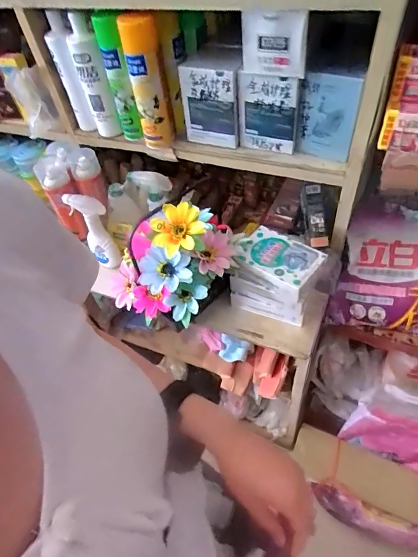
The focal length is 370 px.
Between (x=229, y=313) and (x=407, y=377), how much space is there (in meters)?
0.619

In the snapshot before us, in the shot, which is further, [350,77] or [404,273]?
[404,273]

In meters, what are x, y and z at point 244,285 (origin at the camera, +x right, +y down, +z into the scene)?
(0.076, 0.016, 0.793)

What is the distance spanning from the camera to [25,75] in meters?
0.754

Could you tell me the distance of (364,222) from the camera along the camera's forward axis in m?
0.876

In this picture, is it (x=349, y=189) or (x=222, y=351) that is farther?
(x=222, y=351)

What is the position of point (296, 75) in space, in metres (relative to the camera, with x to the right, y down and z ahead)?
(0.140, -0.326, 0.589)

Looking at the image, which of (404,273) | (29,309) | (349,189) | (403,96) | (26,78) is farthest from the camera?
(404,273)

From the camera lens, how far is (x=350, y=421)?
3.418 feet

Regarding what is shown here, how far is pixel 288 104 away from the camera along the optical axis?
634mm

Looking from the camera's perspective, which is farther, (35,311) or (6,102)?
(6,102)

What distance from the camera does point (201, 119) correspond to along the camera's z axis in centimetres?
70.6

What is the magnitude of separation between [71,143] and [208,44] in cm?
37.1

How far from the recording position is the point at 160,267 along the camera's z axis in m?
0.701

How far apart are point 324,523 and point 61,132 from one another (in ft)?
4.882

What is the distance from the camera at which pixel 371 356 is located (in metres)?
1.129

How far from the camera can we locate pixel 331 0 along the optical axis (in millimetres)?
472

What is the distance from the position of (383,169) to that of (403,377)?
0.712 metres

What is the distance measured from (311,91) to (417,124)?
0.583 ft

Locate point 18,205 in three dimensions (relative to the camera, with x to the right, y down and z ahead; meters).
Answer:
(-0.113, -0.043, 0.217)

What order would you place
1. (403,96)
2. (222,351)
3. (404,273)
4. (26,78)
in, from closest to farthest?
(403,96)
(26,78)
(404,273)
(222,351)

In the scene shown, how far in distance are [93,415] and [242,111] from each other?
621mm

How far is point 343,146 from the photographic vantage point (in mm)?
665
